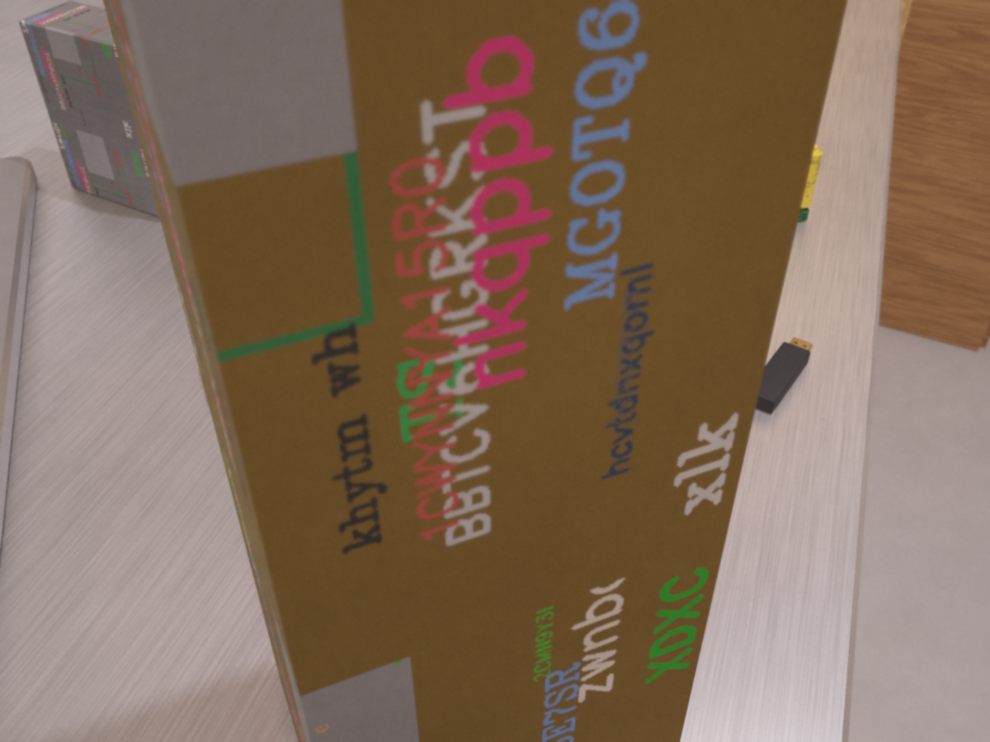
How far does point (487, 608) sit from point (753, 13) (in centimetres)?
9.0

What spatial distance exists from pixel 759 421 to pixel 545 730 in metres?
0.192

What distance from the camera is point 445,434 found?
12.0 cm

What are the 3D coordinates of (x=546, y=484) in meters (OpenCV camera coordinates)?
(0.007, 0.016, 0.134)

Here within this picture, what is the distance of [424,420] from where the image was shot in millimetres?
117

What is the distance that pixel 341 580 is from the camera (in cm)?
12.9

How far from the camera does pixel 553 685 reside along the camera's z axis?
0.552 ft

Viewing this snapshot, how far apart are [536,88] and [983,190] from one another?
1.278 metres

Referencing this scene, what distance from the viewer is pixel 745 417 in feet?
0.471

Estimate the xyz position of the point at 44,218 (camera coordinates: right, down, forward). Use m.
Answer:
(-0.209, -0.071, 0.451)

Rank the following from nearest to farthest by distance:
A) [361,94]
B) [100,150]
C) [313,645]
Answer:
[361,94] < [313,645] < [100,150]

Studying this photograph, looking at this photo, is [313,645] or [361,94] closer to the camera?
[361,94]

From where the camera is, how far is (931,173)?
4.015 ft

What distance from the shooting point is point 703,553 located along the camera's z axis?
16.2 cm

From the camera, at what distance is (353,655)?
14.0 centimetres

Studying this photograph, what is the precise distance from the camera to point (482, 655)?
0.503ft

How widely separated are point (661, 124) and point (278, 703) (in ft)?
0.681

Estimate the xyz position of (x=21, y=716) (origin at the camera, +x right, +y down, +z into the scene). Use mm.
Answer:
(-125, 91, 258)

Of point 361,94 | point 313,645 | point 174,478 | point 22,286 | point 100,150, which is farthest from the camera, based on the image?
point 100,150

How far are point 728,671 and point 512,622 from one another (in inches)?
5.42

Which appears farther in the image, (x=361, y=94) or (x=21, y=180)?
(x=21, y=180)

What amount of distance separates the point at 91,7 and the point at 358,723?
38.7cm

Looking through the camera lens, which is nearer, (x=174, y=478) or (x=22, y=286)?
(x=174, y=478)
